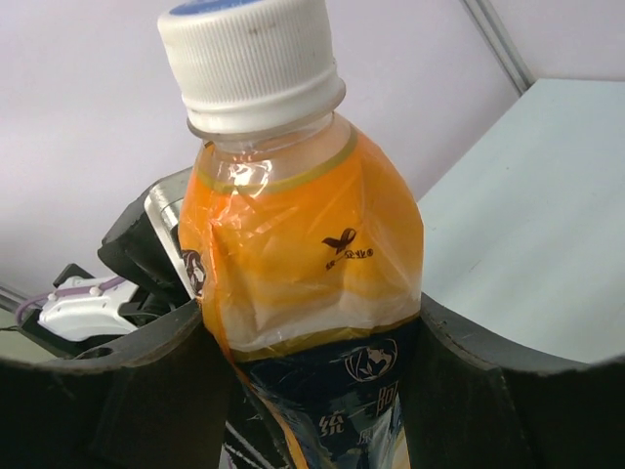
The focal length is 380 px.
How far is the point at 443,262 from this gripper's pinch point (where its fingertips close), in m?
0.559

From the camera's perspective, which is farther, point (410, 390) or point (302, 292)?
point (410, 390)

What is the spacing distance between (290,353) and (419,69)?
805mm

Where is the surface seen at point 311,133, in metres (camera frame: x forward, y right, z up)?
(0.079, -0.001, 0.022)

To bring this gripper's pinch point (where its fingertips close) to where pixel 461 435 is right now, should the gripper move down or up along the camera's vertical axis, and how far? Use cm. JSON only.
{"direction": "down", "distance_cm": 2.0}

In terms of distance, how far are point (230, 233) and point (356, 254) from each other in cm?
2.7

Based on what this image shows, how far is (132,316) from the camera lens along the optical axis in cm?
33.4

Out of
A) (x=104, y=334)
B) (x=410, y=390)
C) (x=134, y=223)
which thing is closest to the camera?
(x=410, y=390)

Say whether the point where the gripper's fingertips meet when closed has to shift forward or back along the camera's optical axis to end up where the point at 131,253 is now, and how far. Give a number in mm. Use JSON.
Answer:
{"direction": "forward", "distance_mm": 86}

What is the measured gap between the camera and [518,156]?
0.687 metres

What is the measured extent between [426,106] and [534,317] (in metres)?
0.496

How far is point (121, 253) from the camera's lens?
0.238 meters

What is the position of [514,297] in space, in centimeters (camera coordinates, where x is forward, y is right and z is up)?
(52.8, 27.4, -8.4)

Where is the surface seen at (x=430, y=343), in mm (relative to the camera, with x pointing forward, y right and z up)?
(87, 26, -24)

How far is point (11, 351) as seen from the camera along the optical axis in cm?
76.7

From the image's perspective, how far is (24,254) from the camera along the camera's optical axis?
0.727m

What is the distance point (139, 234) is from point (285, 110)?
0.187 m

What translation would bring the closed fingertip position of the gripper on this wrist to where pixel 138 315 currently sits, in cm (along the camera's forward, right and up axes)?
(17.7, -15.3, -5.0)

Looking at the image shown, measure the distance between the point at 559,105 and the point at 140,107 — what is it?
75.8 cm

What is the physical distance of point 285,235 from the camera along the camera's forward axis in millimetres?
79

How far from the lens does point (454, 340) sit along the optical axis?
82 millimetres

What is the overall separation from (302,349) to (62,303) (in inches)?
17.64

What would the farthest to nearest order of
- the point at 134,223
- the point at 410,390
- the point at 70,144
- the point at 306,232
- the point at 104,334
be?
the point at 70,144, the point at 104,334, the point at 134,223, the point at 410,390, the point at 306,232

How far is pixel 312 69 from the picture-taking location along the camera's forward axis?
2.89 inches

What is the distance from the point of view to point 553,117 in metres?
0.683

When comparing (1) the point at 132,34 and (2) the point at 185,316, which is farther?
(1) the point at 132,34

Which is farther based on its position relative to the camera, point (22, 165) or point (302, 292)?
point (22, 165)
